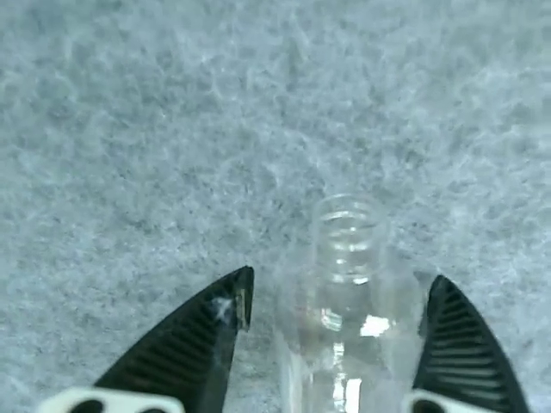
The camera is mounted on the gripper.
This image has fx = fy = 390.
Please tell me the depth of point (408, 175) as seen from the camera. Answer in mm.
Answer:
Approx. 106 mm
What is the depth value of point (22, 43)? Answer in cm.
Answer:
Approx. 9.9 cm
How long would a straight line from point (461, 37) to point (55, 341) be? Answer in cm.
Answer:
Approx. 17.7 cm
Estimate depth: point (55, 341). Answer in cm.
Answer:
Approx. 15.8 cm
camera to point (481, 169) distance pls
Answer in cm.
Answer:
Approx. 10.4 cm
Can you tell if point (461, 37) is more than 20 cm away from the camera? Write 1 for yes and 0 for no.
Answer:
0
